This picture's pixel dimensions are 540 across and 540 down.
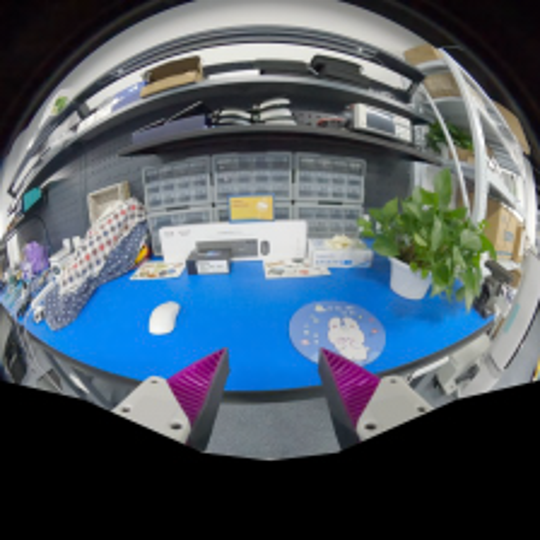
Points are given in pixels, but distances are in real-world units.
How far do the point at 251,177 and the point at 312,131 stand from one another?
0.272 m

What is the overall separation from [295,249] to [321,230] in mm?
144

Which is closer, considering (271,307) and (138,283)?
(271,307)

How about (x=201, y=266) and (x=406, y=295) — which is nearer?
(x=406, y=295)

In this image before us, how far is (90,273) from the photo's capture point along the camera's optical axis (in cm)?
54.6

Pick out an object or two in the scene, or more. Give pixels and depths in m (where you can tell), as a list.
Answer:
- white box (237,244): 0.721 m
- blue table cover (242,326): 0.444 m
- patterned cloth (78,251)
- potted green plant (425,237): 0.403 m
- white mouse (165,317): 0.421 m

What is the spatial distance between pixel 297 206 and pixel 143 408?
750mm

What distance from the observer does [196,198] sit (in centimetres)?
70.7

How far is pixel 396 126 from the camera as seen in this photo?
0.439m

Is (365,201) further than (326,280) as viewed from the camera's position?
Yes

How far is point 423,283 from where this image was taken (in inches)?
18.27

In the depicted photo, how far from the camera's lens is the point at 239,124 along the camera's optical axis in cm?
57.3

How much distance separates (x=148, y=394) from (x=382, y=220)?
2.126ft

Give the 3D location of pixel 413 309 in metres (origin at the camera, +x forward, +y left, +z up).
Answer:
(0.462, -0.383, -0.108)

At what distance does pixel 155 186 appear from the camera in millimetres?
673

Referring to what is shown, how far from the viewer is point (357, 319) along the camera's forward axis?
445 mm

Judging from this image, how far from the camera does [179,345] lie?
1.252 ft

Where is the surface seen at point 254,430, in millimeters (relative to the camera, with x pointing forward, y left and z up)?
(854, 84, -838)
